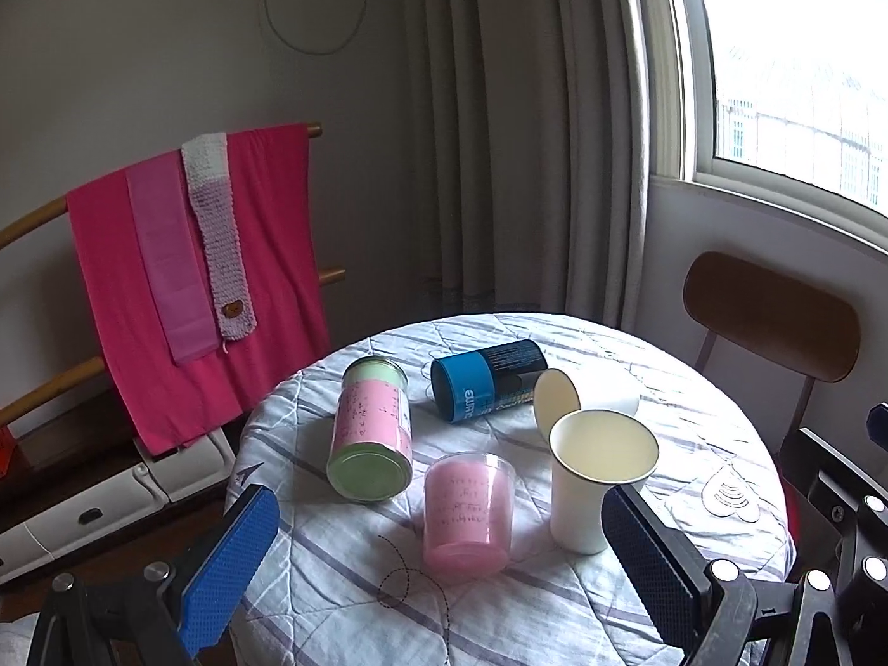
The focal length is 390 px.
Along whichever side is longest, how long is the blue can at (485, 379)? 4.7 inches
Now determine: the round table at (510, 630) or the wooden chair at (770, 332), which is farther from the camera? the wooden chair
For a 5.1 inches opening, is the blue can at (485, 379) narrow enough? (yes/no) yes
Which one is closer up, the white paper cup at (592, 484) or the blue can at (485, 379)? the white paper cup
